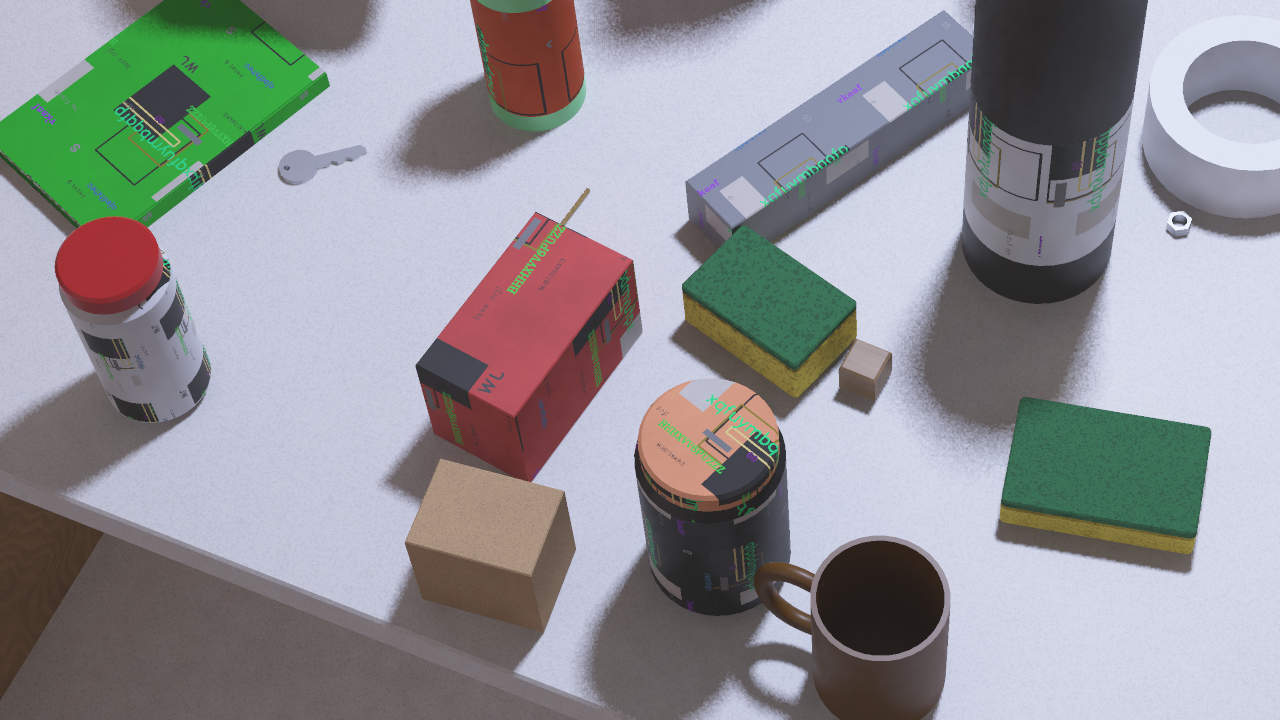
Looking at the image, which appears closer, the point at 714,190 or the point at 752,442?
the point at 752,442

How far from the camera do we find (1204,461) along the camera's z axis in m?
1.42

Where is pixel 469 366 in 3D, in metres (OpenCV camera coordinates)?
(-0.094, 0.004, 1.427)

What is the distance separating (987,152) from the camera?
141.6cm

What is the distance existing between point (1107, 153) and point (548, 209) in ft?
1.15

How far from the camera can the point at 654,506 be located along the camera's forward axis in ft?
4.38

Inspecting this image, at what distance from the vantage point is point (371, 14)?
1.66 metres

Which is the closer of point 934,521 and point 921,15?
point 934,521

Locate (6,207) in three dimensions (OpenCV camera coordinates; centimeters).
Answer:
(-39.1, -9.4, 160.3)

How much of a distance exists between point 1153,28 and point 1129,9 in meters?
0.30

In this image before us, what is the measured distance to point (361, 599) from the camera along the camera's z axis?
144.2 centimetres

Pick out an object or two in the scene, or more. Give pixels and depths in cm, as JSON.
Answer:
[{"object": "block", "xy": [865, 370], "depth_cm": 147.0}]

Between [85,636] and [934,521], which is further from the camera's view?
[85,636]

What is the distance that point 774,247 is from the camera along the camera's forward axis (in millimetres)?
1501

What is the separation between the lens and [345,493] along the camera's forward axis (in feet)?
4.85

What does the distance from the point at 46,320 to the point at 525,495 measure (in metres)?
0.35

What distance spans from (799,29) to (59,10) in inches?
18.86

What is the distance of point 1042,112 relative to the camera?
135.8cm
